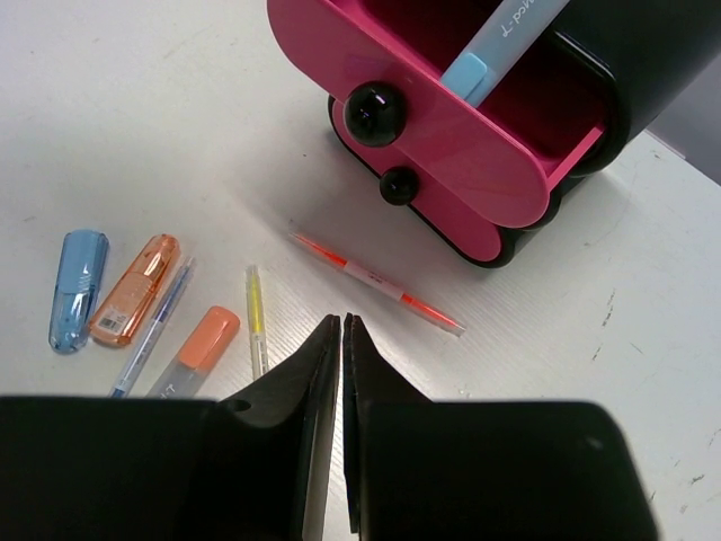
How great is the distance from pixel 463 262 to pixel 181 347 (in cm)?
22.2

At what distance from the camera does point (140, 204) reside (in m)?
0.34

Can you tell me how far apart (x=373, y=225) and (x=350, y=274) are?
0.05 m

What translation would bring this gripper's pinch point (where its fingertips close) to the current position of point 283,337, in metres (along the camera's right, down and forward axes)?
(-0.048, 0.026, 0.161)

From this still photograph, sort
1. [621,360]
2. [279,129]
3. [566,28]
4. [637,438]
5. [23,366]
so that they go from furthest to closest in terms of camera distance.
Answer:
[279,129], [621,360], [637,438], [23,366], [566,28]

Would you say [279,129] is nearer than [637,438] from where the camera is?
No

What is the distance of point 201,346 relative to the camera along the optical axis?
0.29 metres

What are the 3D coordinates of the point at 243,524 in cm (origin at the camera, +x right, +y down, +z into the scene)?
(-1.1, 2.3, 4.2)

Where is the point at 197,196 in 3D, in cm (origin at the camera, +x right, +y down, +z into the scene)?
(-12.9, -6.4, 34.8)

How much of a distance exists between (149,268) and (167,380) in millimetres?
79

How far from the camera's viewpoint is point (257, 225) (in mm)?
345

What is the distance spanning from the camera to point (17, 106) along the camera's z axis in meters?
0.36

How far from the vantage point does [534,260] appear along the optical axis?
0.37 m

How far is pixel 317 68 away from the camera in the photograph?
23.7 centimetres

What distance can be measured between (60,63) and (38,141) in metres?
0.09

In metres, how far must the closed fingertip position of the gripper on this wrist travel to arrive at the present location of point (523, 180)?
0.11

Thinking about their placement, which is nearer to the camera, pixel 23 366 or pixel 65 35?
pixel 23 366

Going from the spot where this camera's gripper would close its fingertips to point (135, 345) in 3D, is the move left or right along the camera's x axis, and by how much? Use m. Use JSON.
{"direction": "left", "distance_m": 0.142}

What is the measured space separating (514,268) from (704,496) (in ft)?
0.68

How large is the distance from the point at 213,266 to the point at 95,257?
79mm

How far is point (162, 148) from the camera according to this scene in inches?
14.25

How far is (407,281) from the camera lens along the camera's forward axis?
345mm

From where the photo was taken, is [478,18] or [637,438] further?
[637,438]

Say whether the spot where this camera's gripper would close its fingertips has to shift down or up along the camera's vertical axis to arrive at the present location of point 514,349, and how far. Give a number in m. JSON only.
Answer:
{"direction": "down", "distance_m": 0.039}

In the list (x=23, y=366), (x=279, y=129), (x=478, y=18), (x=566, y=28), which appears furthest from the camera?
(x=279, y=129)

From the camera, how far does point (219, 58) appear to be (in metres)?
0.41

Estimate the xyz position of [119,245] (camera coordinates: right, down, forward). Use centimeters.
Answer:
(-17.6, -2.3, 32.0)
